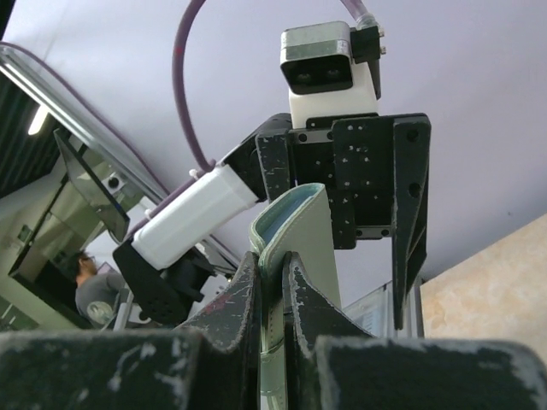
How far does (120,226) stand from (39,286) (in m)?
5.19

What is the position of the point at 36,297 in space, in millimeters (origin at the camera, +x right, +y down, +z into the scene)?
(-3207, 1256, 5058)

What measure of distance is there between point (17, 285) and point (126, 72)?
17.988ft

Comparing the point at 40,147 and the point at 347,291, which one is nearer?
the point at 347,291

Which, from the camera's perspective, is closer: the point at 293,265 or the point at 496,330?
the point at 293,265

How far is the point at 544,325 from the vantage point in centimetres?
44.4

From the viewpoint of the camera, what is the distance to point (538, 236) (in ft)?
1.81

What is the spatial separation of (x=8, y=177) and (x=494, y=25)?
4.70 metres

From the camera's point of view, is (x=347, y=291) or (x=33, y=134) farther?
(x=33, y=134)

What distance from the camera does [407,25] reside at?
55.8cm

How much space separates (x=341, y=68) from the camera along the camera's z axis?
0.23 metres

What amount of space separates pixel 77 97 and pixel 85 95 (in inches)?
0.83

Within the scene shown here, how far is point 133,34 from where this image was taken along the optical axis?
0.69 m

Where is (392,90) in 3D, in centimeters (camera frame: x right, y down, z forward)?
(19.8, -19.0, 60.8)

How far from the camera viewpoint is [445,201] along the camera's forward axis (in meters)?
0.67

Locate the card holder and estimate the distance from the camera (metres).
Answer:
(304, 231), 0.159 metres

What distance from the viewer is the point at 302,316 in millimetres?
82

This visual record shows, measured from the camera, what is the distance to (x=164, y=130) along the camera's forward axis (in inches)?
30.13
